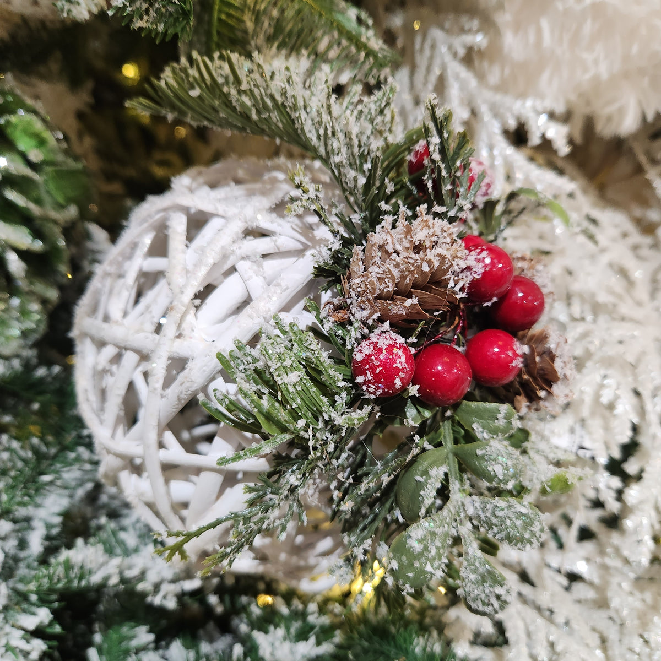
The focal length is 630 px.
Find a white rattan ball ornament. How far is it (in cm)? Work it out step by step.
Pixel: (176, 341)
Edge pixels: (189, 553), (206, 169)
Apparent size = √((206 - 189)² + (553 - 169)²) = 384 px
Physical size ≈ 9.4 cm
Depth = focal length · physical size / apparent size = 630 · 9.4 / 384 = 15.4 cm
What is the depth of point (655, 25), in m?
0.187
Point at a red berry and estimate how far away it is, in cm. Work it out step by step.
Pixel: (383, 364)
Edge pixels: (374, 396), (390, 332)
Apparent size = √((390 - 374)² + (396 - 332)²) = 66 px
Physical size ≈ 1.4 cm
Depth = focal length · physical size / apparent size = 630 · 1.4 / 66 = 13.4 cm
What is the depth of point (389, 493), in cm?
14.9
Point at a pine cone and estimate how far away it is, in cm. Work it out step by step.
Pixel: (402, 273)
Edge pixels: (328, 315), (459, 241)
Apparent size = √((459 - 328)² + (315 - 241)²) = 150 px
Physical size ≈ 3.1 cm
Depth = focal length · physical size / apparent size = 630 · 3.1 / 150 = 13.0 cm
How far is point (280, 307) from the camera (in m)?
0.143
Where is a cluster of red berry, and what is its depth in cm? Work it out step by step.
Pixel: (447, 360)
Edge pixels: (374, 396), (535, 285)
Apparent size = √((535 - 374)² + (396 - 285)²) = 196 px
Physical size ≈ 4.3 cm
Depth = focal length · physical size / apparent size = 630 · 4.3 / 196 = 13.8 cm
